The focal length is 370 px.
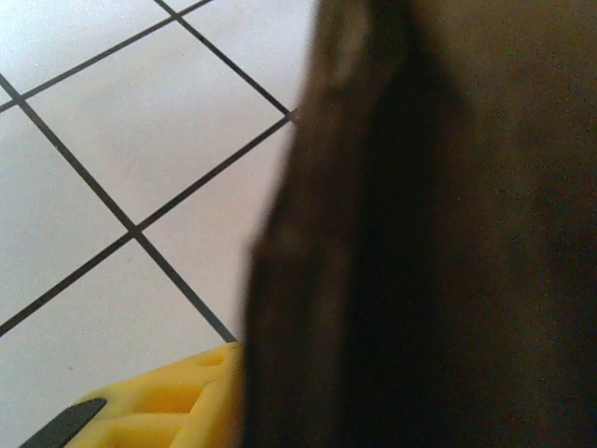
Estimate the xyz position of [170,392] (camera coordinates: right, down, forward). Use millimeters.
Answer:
(-24, 32, 71)

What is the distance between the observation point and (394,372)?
0.241 ft

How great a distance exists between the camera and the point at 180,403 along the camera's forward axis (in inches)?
2.83

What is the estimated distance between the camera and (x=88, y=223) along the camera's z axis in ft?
0.55

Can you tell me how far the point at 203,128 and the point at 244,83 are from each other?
0.124ft

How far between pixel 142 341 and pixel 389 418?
11.9 centimetres

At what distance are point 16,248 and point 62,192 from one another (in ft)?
0.10

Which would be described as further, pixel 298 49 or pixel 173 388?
pixel 298 49

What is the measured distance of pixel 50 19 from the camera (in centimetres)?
21.2

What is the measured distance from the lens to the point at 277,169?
0.614 feet

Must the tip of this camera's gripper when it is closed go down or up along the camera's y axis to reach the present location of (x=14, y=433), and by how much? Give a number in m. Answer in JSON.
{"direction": "down", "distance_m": 0.042}

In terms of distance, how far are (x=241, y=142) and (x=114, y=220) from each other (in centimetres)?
7.2

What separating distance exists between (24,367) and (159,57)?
0.17m

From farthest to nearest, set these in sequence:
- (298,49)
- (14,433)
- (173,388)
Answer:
(298,49)
(14,433)
(173,388)

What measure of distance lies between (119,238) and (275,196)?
0.243 feet

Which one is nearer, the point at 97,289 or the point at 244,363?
the point at 244,363

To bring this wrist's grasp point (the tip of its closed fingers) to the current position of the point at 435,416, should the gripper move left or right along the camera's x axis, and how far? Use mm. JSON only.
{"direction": "right", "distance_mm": 21}

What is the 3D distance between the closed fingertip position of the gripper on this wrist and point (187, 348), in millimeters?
75

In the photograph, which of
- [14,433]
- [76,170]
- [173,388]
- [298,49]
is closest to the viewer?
[173,388]

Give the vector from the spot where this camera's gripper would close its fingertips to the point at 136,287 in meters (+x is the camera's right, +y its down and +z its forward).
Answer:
(-0.070, -0.008, 0.064)

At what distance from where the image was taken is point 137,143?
0.19 m

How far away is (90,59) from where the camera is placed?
20.4 centimetres

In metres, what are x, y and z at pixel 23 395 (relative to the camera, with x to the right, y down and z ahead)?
(-0.104, 0.064, 0.139)

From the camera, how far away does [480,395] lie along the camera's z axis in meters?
0.07

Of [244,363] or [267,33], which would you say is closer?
[244,363]

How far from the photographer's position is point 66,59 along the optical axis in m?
0.20

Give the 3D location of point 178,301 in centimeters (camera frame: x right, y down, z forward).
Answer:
(-5.0, 3.2, 15.7)
